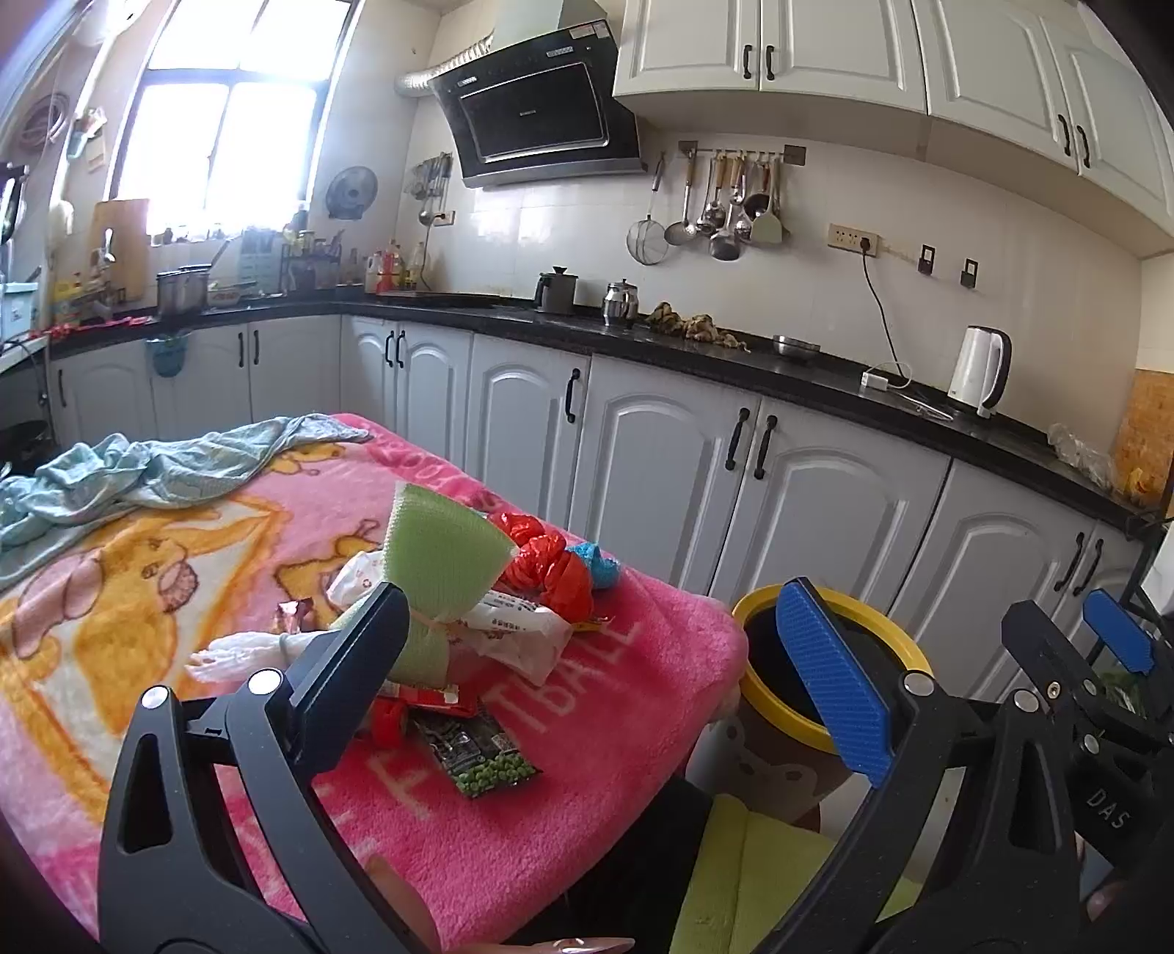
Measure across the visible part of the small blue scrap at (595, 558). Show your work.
True size: about 4.7 cm
Opposite edges: (585, 542), (612, 586)
Apparent size = sqrt((612 - 585)^2 + (586 - 542)^2) = 52 px
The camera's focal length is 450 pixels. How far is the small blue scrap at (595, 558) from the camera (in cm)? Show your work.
Distance = focal length * true size / apparent size = 450 * 4.7 / 52 = 40.7 cm
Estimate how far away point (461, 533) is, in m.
0.275
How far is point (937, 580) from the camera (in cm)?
65.7
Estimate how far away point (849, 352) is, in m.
1.131
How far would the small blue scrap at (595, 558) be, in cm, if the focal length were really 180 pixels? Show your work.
Distance = focal length * true size / apparent size = 180 * 4.7 / 52 = 16.3 cm
